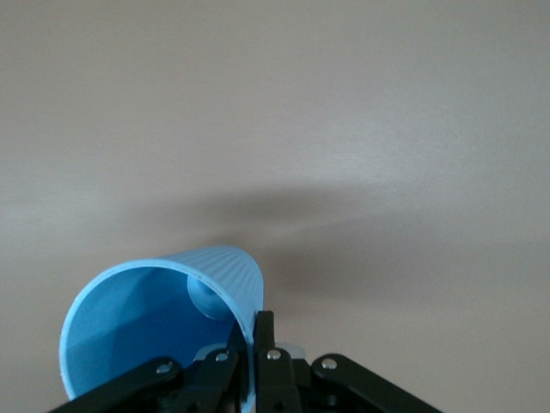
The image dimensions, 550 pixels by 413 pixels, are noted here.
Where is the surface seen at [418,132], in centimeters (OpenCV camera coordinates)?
(11.9, -6.3, 27.9)

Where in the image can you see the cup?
[218, 272]

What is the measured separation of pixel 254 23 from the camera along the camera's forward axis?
0.952ft

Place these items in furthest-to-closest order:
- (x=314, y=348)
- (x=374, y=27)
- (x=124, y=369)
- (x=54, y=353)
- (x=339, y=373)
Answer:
(x=54, y=353), (x=314, y=348), (x=374, y=27), (x=124, y=369), (x=339, y=373)

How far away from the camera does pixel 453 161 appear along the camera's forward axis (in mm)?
277

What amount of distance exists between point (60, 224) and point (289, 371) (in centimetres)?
31.2

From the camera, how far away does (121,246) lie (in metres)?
0.320

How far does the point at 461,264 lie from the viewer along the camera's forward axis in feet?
0.926

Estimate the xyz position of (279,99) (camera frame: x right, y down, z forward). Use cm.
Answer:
(0.2, -9.5, 29.2)

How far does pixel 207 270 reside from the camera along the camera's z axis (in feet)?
0.520

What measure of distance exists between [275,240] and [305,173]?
0.216 feet

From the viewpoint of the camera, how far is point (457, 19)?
0.883 feet

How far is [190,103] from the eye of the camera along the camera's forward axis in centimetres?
30.2

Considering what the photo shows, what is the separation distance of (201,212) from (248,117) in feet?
0.318

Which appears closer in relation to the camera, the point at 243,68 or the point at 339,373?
the point at 339,373

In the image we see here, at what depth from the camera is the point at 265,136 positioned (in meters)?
0.296

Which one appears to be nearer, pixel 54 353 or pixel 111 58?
pixel 111 58

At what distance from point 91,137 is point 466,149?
339mm
